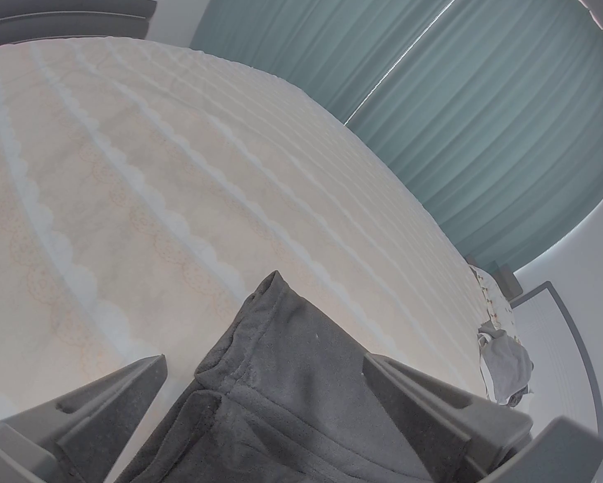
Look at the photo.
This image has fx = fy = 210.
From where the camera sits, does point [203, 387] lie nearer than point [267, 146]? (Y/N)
Y

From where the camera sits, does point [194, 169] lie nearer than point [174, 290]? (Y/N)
N

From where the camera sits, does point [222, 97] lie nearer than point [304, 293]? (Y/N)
N

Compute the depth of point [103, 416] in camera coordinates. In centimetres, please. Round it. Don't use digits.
Three centimetres

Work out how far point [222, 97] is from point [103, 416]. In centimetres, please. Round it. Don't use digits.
Forty-six centimetres

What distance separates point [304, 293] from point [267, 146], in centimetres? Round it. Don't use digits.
Twenty-three centimetres

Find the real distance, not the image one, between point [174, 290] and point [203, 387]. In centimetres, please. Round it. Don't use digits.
Six centimetres

